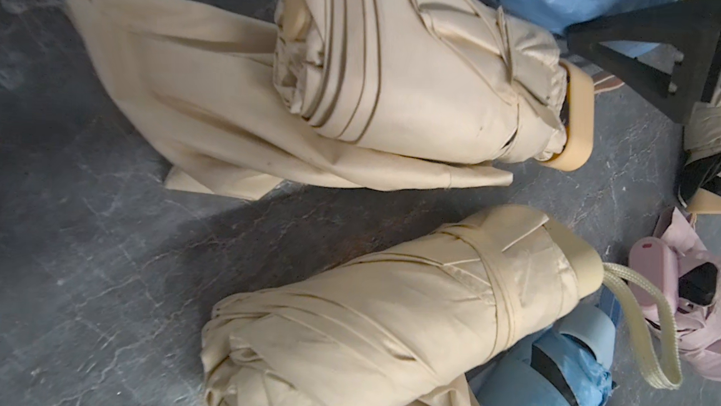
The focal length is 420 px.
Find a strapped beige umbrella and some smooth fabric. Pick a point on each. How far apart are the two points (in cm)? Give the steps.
Strapped beige umbrella: pixel (393, 86), depth: about 13.5 cm
Smooth fabric: pixel (339, 357), depth: about 12.9 cm
Difference in the image plane: about 8.2 cm
Depth difference = 13.5 - 12.9 = 0.6 cm
Total distance = sqrt(difference in the image plane^2 + depth difference^2) = sqrt(8.2^2 + 0.6^2) = 8.2 cm
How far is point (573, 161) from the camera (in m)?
0.224
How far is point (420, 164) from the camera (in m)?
0.164
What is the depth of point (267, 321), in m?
0.128
